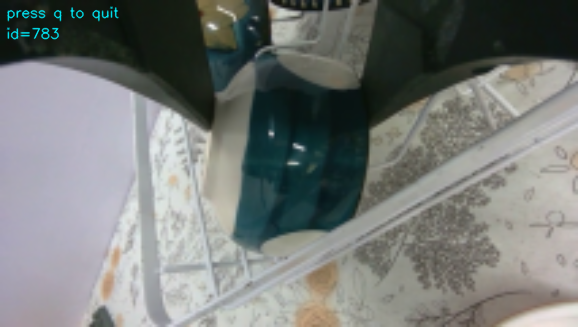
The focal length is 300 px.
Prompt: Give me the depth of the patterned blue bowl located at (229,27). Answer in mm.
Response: 184 mm

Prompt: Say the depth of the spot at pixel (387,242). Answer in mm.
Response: 195 mm

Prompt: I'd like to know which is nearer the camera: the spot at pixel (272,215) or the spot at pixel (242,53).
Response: the spot at pixel (272,215)

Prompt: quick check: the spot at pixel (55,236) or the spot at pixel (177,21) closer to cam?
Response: the spot at pixel (177,21)

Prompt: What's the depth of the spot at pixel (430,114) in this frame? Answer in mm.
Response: 199 mm

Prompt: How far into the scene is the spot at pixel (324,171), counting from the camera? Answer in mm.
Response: 115 mm

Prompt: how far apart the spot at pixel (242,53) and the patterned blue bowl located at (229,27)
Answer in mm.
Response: 17 mm

